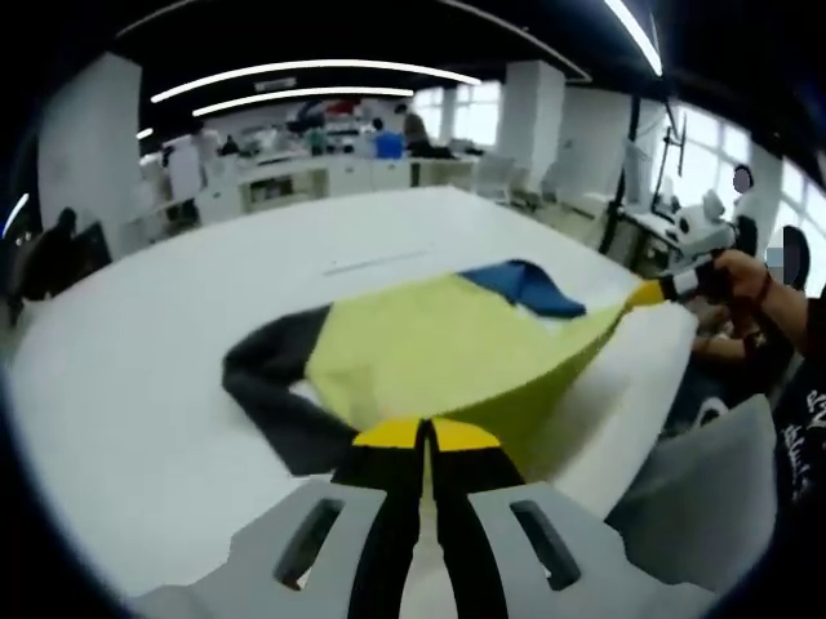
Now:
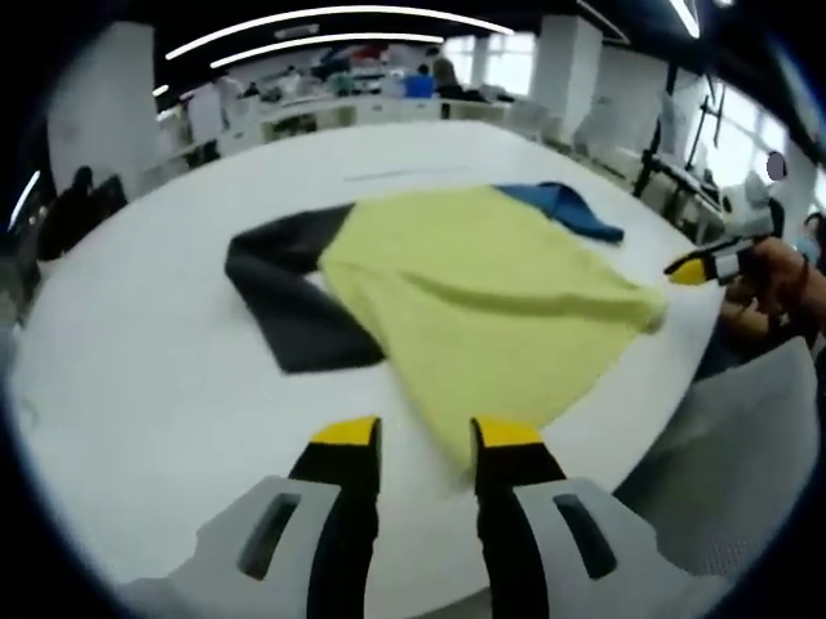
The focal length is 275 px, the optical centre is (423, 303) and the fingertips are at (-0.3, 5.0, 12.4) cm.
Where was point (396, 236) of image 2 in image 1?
[372, 342]
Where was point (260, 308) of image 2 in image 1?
[261, 420]
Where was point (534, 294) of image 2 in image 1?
[502, 391]
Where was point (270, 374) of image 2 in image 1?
[275, 477]
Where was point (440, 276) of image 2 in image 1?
[414, 383]
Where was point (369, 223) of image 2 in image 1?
[348, 325]
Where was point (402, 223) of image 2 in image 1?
[376, 327]
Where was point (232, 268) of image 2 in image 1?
[230, 386]
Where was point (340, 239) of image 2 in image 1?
[322, 344]
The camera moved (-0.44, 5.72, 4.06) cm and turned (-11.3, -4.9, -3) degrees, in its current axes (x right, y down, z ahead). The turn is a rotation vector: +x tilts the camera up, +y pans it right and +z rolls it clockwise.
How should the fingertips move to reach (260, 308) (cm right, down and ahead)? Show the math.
Match in image 1: (261, 420)
Lens distortion: too large to triangulate
Estimated depth ≈ 22.1 cm
Right of the camera ≈ -15.0 cm
Down from the camera ≈ 0.5 cm
From the fingertips = (right, down, depth) - fingertips = (-15.0, 0.5, 22.1) - (-0.3, 5.0, 12.4) = (-14.7, -4.5, 9.7) cm
Between the fingers? no
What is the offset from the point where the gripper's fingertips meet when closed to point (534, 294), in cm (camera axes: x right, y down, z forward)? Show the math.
Match in image 1: (502, 391)
Lens distortion: too large to triangulate
Estimated depth ≈ 25.7 cm
Right of the camera ≈ 11.1 cm
Down from the camera ≈ -0.9 cm
From the fingertips = (right, down, depth) - fingertips = (11.1, -0.9, 25.7) - (-0.3, 5.0, 12.4) = (11.4, -5.9, 13.3) cm
Between the fingers? no
